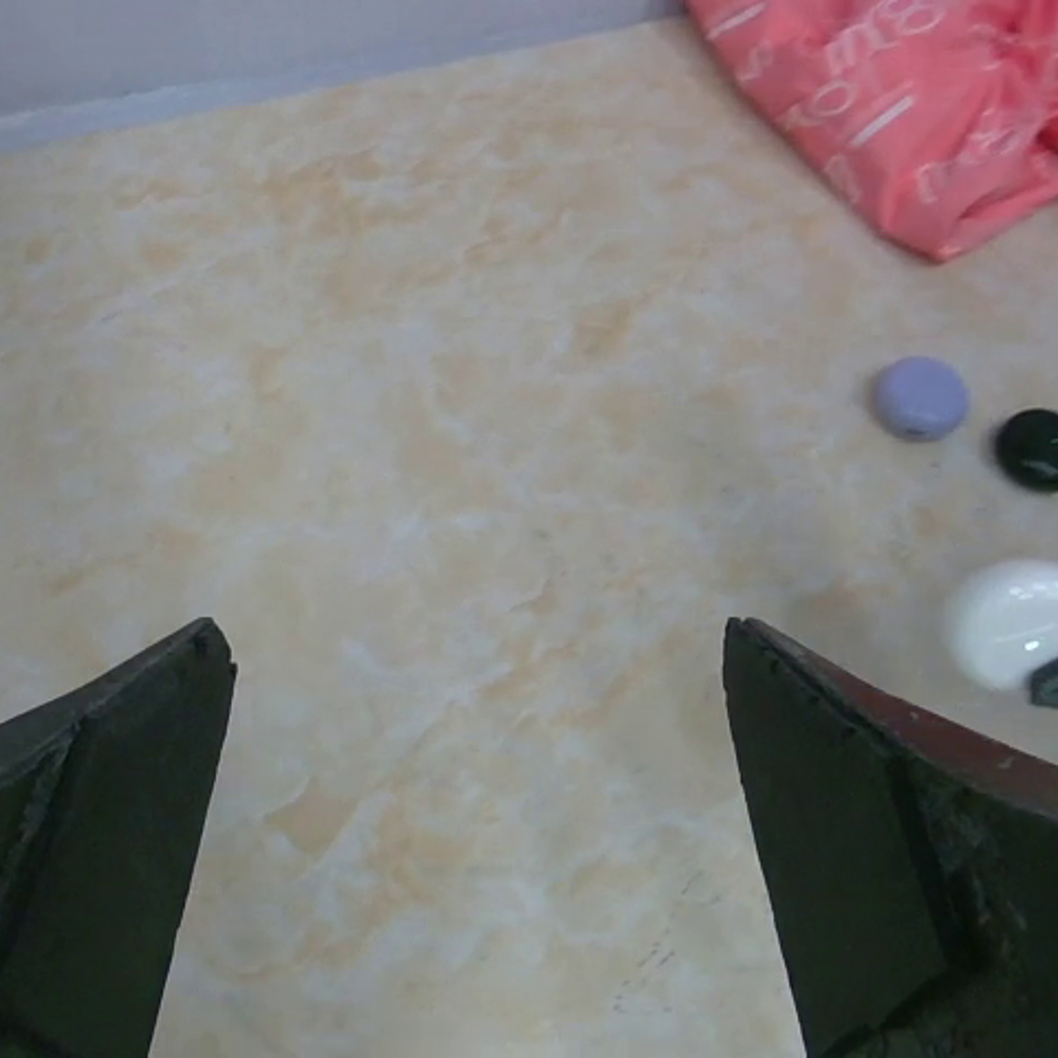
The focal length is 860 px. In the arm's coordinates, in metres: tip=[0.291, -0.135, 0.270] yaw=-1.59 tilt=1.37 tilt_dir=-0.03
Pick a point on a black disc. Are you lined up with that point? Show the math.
Black disc: at (1043, 450)
Going straight down, the gripper lands at: (471, 854)
Error right in the picture ≈ 0.307 m
Error up in the picture ≈ 0.203 m
Picture right, in the arm's axes = (cos(yaw), sin(yaw)) = (cos(-1.59), sin(-1.59)) = (-0.019, -1.000)
Picture up, in the arm's axes = (-sin(yaw), cos(yaw)) = (1.000, -0.019)
Move = error right × picture right + error up × picture up = 0.307 × (-0.019, -1.000) + 0.203 × (1.000, -0.019) = (0.197, -0.311) m
Target = tip + move = (0.291, -0.135) + (0.197, -0.311) = (0.488, -0.446) m
Distance to move = √(0.197² + (-0.311)²) = 0.368 m
Lined up (within 0.02 m)? 0.368 ≥ 0.02, so no
